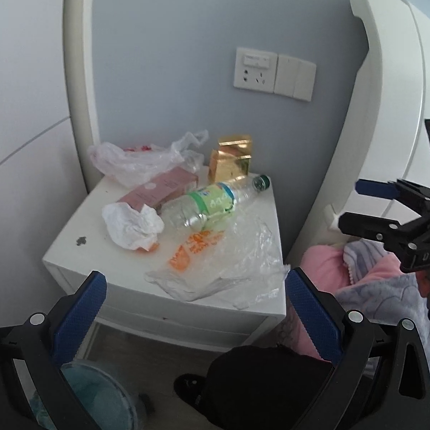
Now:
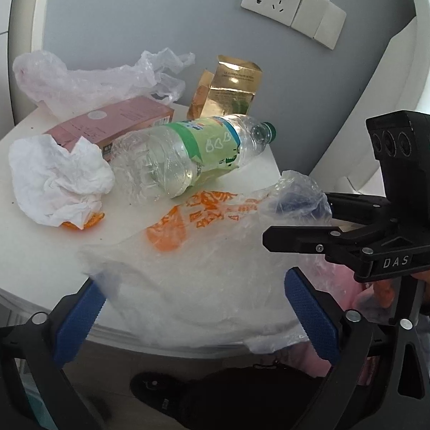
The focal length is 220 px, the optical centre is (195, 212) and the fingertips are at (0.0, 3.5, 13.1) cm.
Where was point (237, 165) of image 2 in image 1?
[234, 211]
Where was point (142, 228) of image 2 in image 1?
[180, 250]
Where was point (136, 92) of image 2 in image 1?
[172, 166]
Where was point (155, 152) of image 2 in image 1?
[182, 211]
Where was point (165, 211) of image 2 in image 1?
[192, 241]
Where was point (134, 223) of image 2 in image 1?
[176, 246]
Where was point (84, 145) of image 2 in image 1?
[147, 209]
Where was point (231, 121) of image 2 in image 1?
[229, 184]
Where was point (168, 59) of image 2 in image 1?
[190, 139]
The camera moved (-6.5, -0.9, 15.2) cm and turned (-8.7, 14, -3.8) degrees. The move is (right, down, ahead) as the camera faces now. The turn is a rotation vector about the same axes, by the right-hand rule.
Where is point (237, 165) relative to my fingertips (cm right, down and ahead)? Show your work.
In image 1: (234, 211)
Lens distortion: small
Without the rotation = (234, 211) rotated by (8.7, -14, 3.8) degrees = (181, 178)
Shift in x = 181 - 237 = -56 px
Pixels from centre = 181 - 195 = -14 px
Depth = (focal length * move right - pixels from centre * move ahead) / shift = (220 * (-6.5) - (-14) * 15.2) / (-56) = (-1430 - (-212.8)) / (-56) = -1217.2 / (-56) = 21.7 cm
Right of the camera ≈ 4.3 cm
Down from the camera ≈ -4.8 cm
From the fingertips = (right, down, depth) - fingertips = (4.3, -4.8, 21.7) - (0.0, 3.5, 13.1) = (4.3, -8.3, 8.6) cm
Between the fingers? no
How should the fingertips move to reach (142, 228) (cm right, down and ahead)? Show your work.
In image 1: (180, 250)
Lens distortion: small
Without the rotation = (180, 250) rotated by (8.7, -14, 3.8) degrees = (123, 214)
Shift in x = 123 - 142 = -19 px
Pixels from centre = 123 - 195 = -72 px
Depth = (focal length * move right - pixels from centre * move ahead) / shift = (220 * (-6.5) - (-72) * 15.2) / (-19) = (-1430 - (-1094.4)) / (-19) = -335.6 / (-19) = 17.7 cm
Right of the camera = (x - centre x) * depth / focal length = (142 - 195) * 17.7 / 220 = -4.3 cm
Down from the camera = (y - centre y) * depth / focal length = (228 - 212) * 17.7 / 220 = 1.3 cm
From the fingertips = (right, down, depth) - fingertips = (-4.3, 1.3, 17.7) - (0.0, 3.5, 13.1) = (-4.3, -2.2, 4.6) cm
Between the fingers? no
